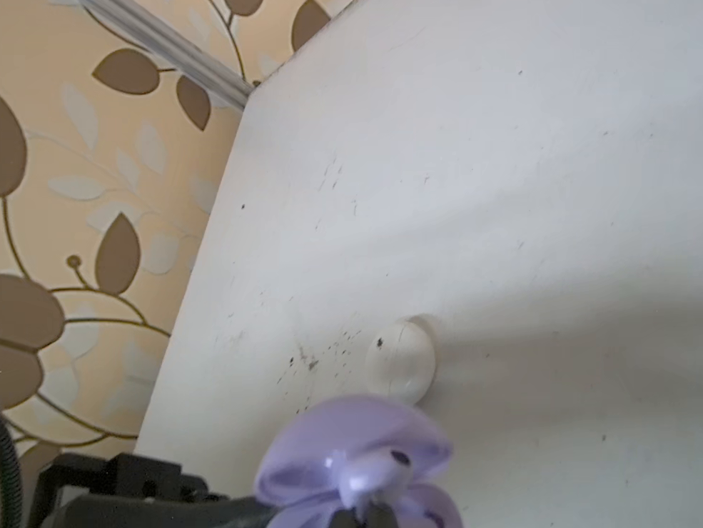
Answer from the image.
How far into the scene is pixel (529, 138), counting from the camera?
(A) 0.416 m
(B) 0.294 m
(B)

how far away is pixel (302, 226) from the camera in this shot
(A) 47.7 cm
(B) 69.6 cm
(A)

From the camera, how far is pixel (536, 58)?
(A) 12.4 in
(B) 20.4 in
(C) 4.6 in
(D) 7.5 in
(A)

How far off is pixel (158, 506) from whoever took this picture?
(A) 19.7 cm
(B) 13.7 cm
(B)

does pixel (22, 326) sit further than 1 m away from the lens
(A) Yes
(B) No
(B)

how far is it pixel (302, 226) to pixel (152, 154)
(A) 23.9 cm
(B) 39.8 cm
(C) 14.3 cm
(B)

